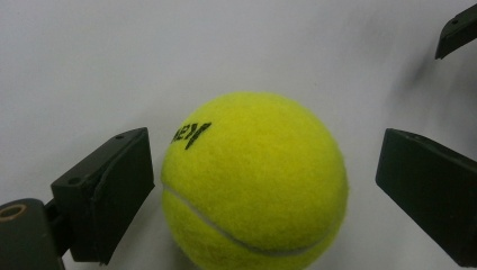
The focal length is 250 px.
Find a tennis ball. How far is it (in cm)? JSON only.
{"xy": [253, 172], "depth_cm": 6.1}
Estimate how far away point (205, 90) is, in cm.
13.9
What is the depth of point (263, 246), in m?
0.062
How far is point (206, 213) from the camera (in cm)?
6.3
